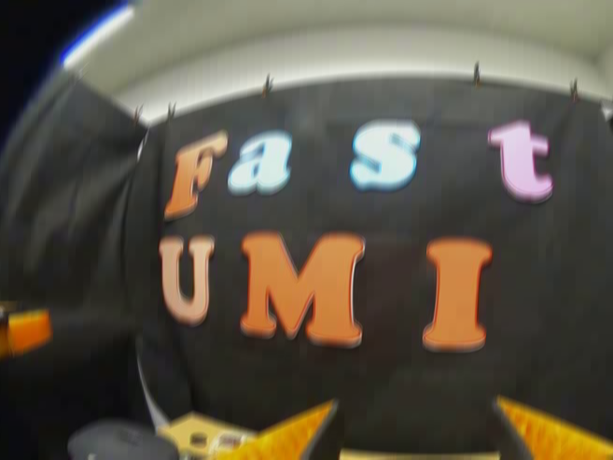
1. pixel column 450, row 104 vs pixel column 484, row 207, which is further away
Pixel column 450, row 104
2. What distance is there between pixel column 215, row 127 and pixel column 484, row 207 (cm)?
101.6 centimetres
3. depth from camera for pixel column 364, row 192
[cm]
79.6 centimetres
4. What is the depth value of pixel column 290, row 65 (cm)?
121.4 centimetres
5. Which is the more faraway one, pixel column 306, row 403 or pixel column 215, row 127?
Pixel column 215, row 127
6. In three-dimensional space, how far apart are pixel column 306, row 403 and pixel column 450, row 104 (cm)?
109.6 centimetres
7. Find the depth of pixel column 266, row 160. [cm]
94.8 centimetres
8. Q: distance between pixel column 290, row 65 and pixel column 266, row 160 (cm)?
66.1 centimetres
